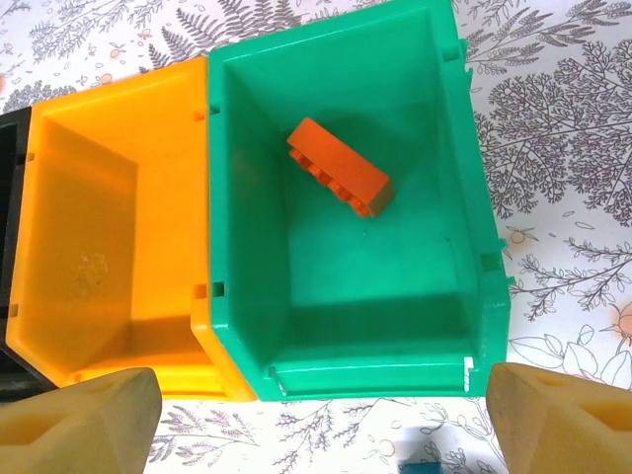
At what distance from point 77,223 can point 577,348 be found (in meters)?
0.292

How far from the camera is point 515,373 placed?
0.082 m

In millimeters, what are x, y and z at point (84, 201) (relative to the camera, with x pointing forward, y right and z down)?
(244, -150, -22)

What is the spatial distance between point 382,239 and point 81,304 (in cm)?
18.7

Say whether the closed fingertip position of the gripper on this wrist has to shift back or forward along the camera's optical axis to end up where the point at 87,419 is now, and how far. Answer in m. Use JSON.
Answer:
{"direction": "back", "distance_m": 0.026}

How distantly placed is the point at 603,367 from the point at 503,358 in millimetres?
76

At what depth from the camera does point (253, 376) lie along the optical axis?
0.186 metres

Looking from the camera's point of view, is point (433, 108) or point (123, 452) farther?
point (433, 108)

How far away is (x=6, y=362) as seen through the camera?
9.99 inches

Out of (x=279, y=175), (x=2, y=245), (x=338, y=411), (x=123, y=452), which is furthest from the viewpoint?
(x=2, y=245)

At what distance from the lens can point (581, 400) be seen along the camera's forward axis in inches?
2.78

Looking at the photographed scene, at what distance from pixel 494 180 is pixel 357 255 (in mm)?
90

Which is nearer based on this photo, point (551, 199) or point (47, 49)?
point (551, 199)

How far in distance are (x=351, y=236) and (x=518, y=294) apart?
98mm

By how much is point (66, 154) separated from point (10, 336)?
110 mm

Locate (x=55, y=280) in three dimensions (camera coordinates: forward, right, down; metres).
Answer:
(0.219, -0.151, 0.025)

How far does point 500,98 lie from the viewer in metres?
0.229

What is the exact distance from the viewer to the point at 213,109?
0.631 feet

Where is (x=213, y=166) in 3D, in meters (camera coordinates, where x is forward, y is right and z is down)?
(0.183, -0.050, -0.033)

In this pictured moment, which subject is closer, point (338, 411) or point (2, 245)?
point (338, 411)

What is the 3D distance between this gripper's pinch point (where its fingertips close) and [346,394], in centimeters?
10.6

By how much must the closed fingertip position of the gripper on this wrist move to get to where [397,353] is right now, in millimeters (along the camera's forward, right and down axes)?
(86, 35, 19)

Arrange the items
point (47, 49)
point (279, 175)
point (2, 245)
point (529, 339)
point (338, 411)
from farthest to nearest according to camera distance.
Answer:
point (47, 49), point (2, 245), point (279, 175), point (338, 411), point (529, 339)

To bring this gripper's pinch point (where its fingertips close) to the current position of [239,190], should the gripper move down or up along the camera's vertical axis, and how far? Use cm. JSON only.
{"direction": "up", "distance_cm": 5.8}

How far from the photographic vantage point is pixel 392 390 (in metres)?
0.184

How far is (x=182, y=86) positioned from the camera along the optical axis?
20.8 cm

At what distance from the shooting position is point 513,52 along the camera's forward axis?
9.11 inches
